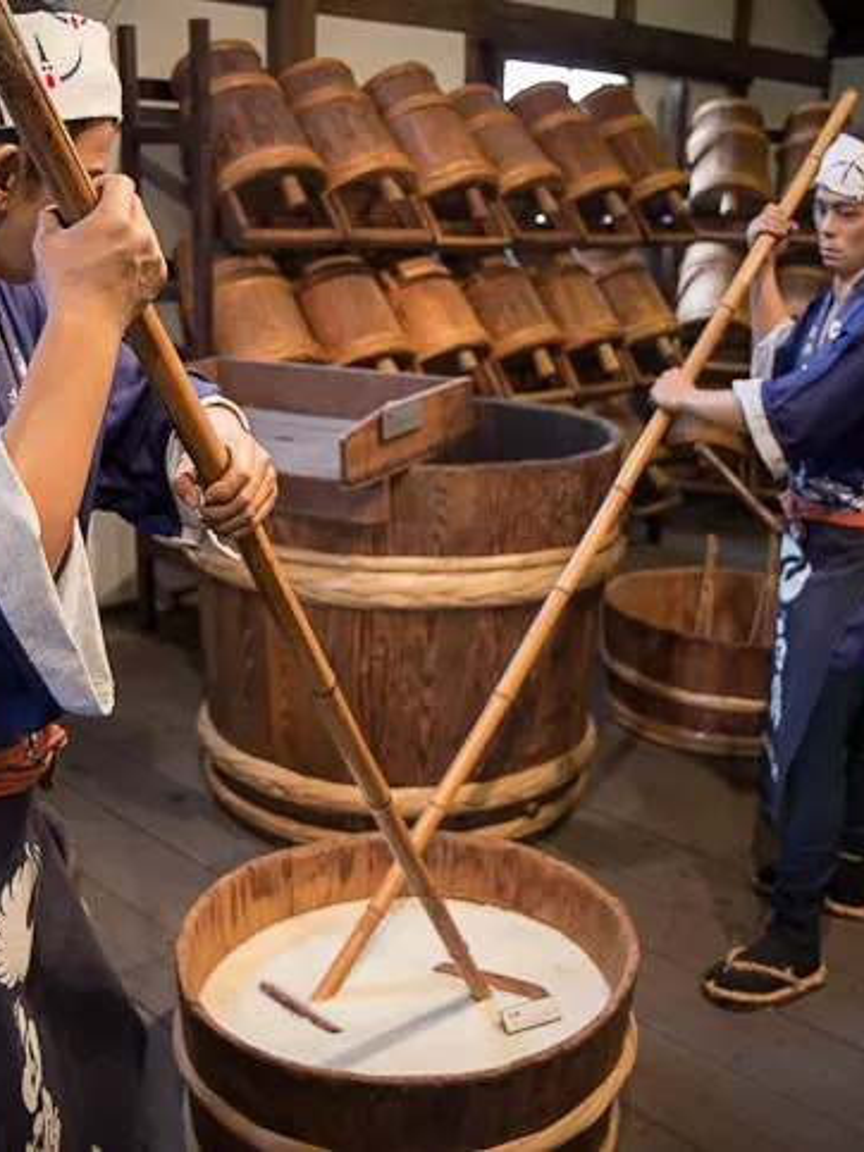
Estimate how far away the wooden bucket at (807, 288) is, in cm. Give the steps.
Endpoints: (795, 264), (795, 319)
Physical size ≈ 27.1 cm
Size in pixels = 319 - 264 = 55 px
Focal length ≈ 1300 px
Distance from the camera = focal length · physical size / size in pixels = 1300 · 27.1 / 55 = 640.5 cm
